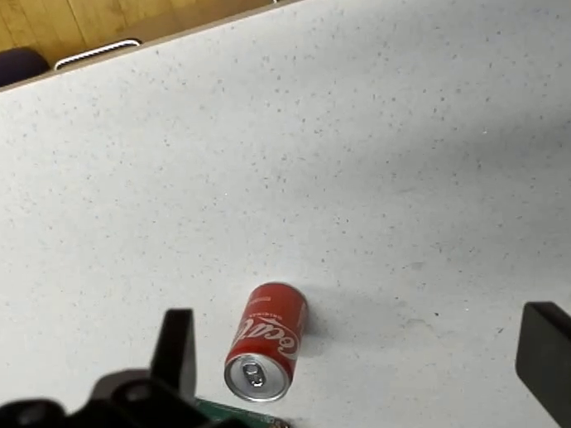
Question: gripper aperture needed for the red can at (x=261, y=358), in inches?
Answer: 2.1 in.

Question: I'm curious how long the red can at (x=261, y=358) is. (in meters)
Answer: 0.110 m.

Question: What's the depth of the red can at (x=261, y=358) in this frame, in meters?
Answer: 0.481 m.

